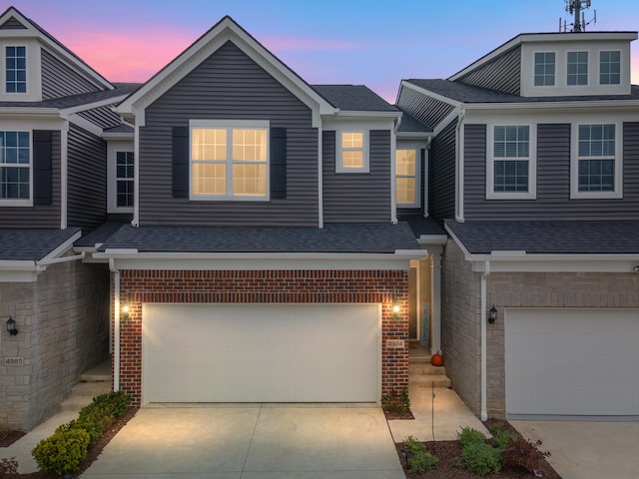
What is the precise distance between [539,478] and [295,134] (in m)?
8.28

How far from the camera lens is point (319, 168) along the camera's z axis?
10156 millimetres

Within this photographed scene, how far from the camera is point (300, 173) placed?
33.3ft

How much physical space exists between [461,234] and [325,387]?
461 centimetres

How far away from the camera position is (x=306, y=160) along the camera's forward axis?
1015cm

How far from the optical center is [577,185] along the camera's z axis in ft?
32.8

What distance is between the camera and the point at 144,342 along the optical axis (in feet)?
29.9

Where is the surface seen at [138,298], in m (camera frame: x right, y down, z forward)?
(-3.94, 1.29, 9.02)

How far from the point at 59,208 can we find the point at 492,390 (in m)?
10.6

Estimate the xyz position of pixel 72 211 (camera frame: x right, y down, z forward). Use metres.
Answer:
(-6.10, -0.70, 10.24)

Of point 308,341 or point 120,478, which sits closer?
point 120,478

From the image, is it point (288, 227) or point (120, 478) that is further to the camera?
point (288, 227)

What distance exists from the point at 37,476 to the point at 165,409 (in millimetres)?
2732

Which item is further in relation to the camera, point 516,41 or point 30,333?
point 516,41

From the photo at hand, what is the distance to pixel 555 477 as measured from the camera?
6344 millimetres

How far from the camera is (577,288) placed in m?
8.47

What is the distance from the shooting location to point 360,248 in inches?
353

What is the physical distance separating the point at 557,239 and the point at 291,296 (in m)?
5.91

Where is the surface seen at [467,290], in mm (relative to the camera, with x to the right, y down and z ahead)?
(3265, 1132, 9133)

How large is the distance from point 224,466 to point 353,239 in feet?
16.9

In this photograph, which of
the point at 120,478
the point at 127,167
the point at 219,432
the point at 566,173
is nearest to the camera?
the point at 120,478

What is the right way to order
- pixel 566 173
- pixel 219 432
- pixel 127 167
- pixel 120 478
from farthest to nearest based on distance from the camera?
pixel 127 167, pixel 566 173, pixel 219 432, pixel 120 478

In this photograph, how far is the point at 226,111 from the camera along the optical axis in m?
10.0
